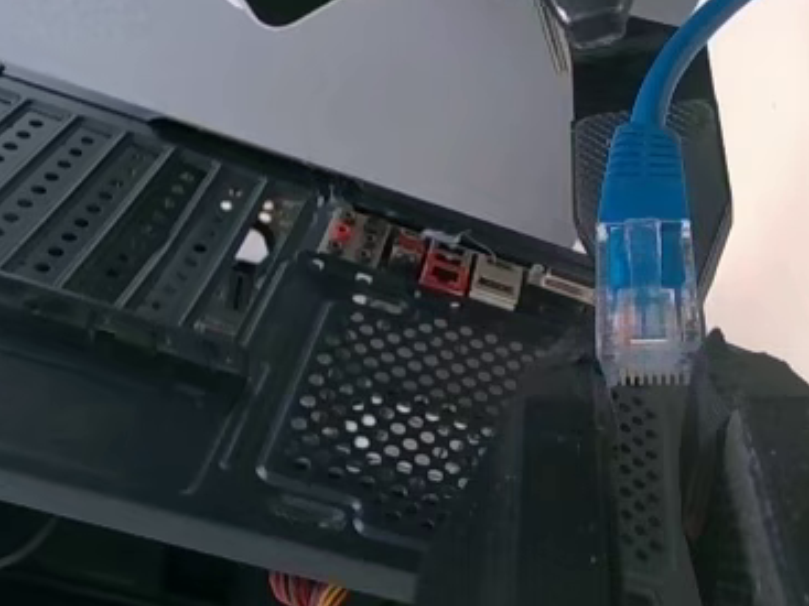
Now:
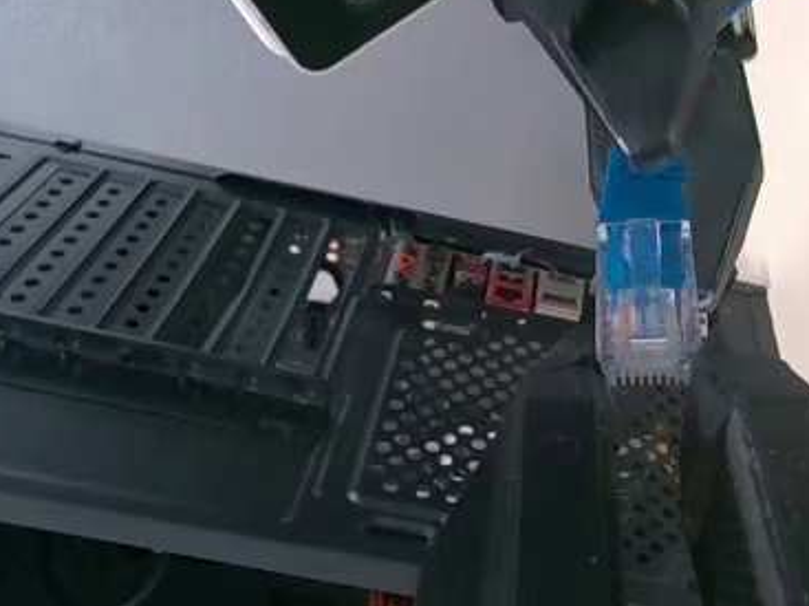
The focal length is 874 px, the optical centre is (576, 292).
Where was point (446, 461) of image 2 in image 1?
[362, 443]
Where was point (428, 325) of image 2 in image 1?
[358, 299]
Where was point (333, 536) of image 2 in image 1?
[237, 512]
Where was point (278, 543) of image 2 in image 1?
[178, 515]
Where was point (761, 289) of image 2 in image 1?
hidden
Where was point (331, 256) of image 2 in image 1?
[264, 217]
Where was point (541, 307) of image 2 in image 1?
[476, 292]
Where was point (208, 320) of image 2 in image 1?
[125, 272]
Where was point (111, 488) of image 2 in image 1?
[2, 442]
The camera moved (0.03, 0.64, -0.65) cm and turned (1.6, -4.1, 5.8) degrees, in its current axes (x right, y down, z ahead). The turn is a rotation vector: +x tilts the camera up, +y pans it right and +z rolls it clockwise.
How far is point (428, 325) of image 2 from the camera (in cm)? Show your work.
Same point in image 1: (358, 299)
Lens distortion: small
Corrected for the turn = (358, 299) rotated by (-1.6, 4.1, -5.8) degrees = (426, 342)
Parallax in y = 342 - 325 = 17 px
Pixels from centre = 342 - 292 = 50 px
Depth = (focal length · move down - pixels from centre · move ahead) / parallax = (874 · 0.64 - 50 · (-0.65)) / 17 = (559.36 - (-32.5)) / 17 = 591.86 / 17 = 34.8 cm
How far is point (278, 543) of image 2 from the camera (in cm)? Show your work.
Same point in image 1: (178, 515)
Lens distortion: small
Corrected for the turn = (178, 515) rotated by (-1.6, 4.1, -5.8) degrees = (273, 570)
Parallax in y = 570 - 543 = 27 px
Pixels from centre = 570 - 292 = 278 px
Depth = (focal length · move down - pixels from centre · move ahead) / parallax = (874 · 0.64 - 278 · (-0.65)) / 27 = (559.36 - (-180.7)) / 27 = 740.06 / 27 = 27.4 cm
